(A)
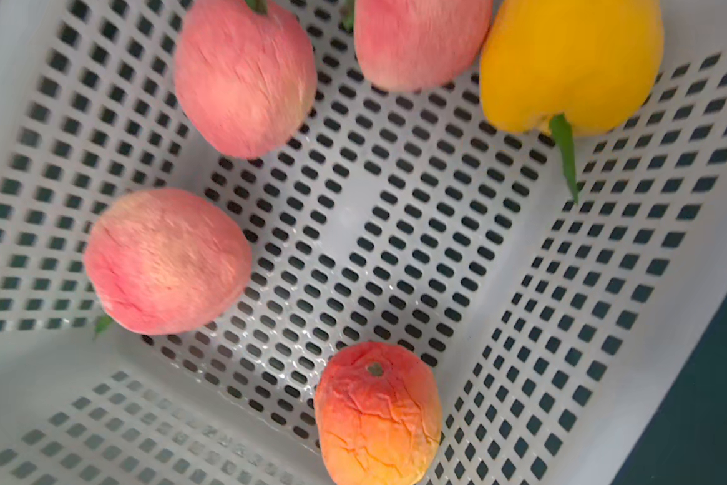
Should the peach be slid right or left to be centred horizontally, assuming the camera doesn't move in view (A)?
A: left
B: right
B
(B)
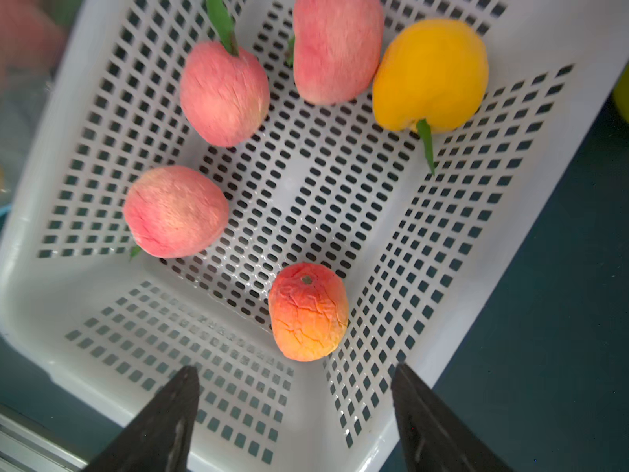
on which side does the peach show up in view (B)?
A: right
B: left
B
